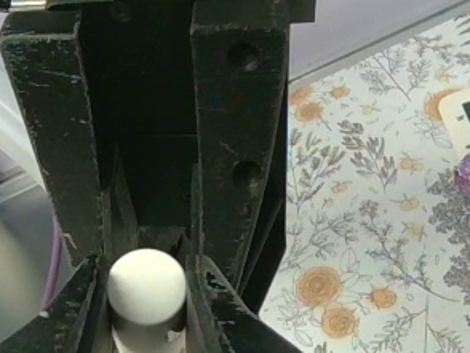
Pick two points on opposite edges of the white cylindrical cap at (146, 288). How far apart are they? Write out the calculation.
Real size: about 1.4 cm
Opposite edges: (146, 249), (146, 325)
Size in pixels = 325 - 249 = 76 px
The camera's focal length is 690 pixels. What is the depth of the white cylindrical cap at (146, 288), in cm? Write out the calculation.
Distance = focal length * real size / size in pixels = 690 * 1.4 / 76 = 12.7 cm
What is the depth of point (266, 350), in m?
0.088
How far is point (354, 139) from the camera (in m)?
0.672
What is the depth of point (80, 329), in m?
0.098
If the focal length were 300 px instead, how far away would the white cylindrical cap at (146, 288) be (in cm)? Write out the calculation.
Distance = focal length * real size / size in pixels = 300 * 1.4 / 76 = 5.5 cm
